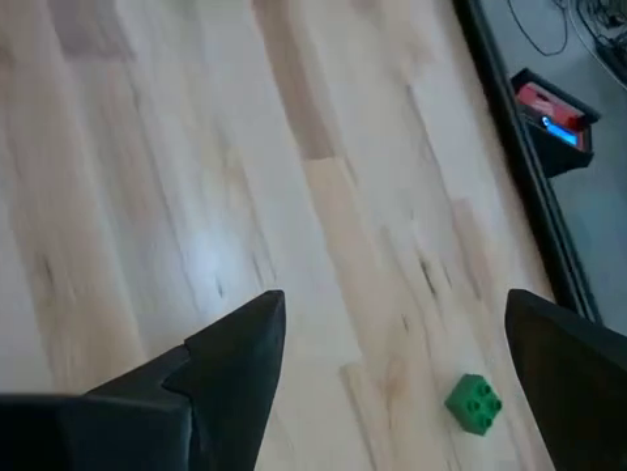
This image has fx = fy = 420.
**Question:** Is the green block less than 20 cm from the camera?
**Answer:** Nope

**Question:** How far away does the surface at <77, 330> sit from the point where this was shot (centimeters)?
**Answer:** 24

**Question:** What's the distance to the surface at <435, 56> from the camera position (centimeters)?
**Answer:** 41

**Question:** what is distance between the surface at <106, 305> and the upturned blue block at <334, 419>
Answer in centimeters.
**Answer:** Not in view

